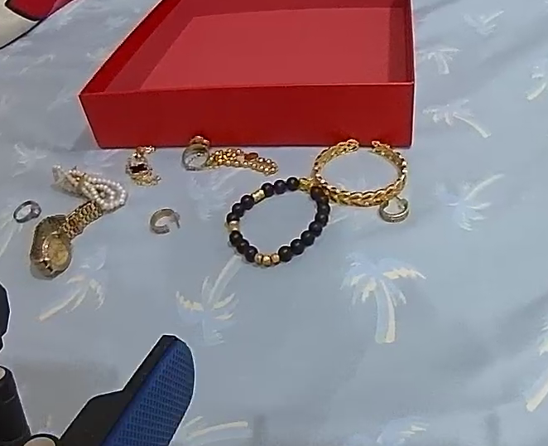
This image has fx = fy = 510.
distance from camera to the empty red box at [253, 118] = 34.3 centimetres.
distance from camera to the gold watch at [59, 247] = 30.8 centimetres.
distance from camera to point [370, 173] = 32.5 centimetres.
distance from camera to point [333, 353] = 23.9 centimetres.
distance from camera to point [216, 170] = 35.0 centimetres.
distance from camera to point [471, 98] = 36.7 centimetres.
